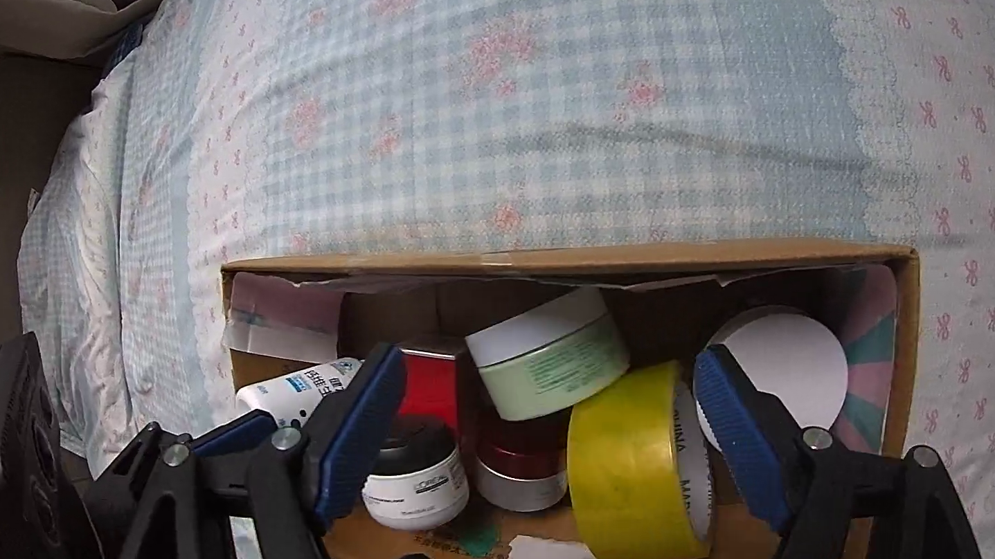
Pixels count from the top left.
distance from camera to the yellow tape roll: 5 in
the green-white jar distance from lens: 7 in
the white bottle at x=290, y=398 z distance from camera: 7 in
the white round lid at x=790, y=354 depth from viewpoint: 6 in
